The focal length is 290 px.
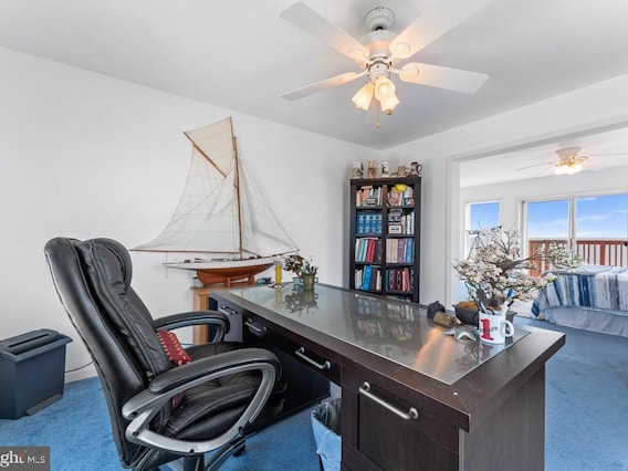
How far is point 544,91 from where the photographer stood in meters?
2.38

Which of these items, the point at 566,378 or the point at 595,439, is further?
the point at 566,378

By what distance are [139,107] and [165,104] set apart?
8.1 inches

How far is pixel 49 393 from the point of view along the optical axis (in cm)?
197

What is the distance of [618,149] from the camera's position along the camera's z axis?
12.1 ft

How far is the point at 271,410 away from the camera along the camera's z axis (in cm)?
119

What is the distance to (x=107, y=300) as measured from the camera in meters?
0.88

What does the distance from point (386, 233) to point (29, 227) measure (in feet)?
10.5

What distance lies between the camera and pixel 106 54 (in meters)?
2.10

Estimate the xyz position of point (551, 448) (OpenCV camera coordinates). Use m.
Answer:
(1.26, 1.13, 1.46)

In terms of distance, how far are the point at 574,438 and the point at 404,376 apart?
1.62 metres

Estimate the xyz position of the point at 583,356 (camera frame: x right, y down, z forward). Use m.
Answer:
(2.53, 1.13, 2.57)

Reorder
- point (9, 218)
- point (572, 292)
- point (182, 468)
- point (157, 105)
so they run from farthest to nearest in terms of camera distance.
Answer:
point (572, 292) → point (157, 105) → point (9, 218) → point (182, 468)

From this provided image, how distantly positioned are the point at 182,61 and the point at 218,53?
31 cm

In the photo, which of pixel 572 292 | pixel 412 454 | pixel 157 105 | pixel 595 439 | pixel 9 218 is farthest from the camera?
pixel 572 292

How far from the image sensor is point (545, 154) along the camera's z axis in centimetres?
391

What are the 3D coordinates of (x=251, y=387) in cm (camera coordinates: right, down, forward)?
(-24, 59, 112)

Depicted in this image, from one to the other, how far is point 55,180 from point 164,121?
0.93 metres

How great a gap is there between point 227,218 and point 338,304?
5.64 ft

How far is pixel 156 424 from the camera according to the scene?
36.5 inches

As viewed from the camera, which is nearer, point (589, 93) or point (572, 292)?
point (589, 93)

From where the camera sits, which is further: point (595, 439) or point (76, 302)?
point (595, 439)

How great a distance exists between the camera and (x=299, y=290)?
198 centimetres
